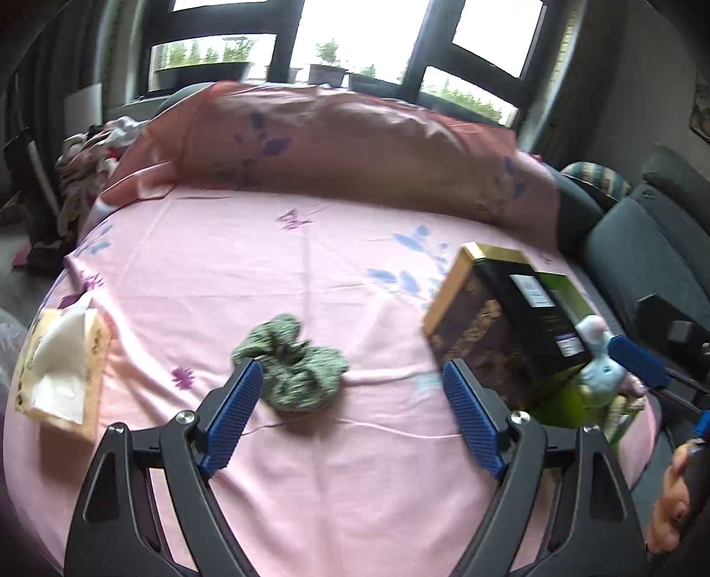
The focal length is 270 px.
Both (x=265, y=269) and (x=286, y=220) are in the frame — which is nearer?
(x=265, y=269)

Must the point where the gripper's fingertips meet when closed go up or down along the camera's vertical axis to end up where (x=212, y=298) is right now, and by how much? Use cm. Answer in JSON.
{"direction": "up", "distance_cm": 2.6}

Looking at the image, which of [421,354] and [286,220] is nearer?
[421,354]

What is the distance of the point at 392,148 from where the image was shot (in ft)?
1.668

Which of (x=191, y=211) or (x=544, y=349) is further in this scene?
(x=191, y=211)

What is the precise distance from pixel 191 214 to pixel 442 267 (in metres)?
0.412

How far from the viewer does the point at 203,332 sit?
244 millimetres

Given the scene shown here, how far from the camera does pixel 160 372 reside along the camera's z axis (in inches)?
7.82

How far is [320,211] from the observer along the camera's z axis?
45.1cm

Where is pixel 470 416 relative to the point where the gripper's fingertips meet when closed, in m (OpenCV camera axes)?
(0.041, 0.010, -0.047)

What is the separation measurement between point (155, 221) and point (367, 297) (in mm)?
352

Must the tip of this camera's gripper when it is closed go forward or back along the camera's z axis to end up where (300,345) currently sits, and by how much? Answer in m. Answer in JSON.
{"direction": "forward", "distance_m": 0.101}

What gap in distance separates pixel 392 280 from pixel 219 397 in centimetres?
30.4

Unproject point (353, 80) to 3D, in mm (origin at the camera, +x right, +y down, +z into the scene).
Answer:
(-12, -968, 983)

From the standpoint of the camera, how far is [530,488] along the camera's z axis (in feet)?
0.137

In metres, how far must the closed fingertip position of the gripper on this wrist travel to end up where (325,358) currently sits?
0.101

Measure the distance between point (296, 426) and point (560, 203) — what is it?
34.69 inches

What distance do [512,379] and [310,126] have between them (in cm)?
52.6

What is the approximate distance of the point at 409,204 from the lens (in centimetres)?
55.2

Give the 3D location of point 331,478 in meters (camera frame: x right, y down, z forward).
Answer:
(-0.019, 0.149, 0.178)

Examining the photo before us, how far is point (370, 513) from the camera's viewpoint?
6.28 inches

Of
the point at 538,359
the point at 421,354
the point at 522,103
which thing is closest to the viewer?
the point at 538,359

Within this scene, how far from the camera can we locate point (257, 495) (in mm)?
152

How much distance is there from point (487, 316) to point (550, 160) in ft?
4.316

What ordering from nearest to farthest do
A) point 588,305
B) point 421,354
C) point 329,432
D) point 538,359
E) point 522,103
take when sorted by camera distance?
point 538,359, point 329,432, point 421,354, point 588,305, point 522,103

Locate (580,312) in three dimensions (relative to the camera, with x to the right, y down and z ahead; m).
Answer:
(0.376, 0.037, 0.341)

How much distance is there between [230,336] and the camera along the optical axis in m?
0.252
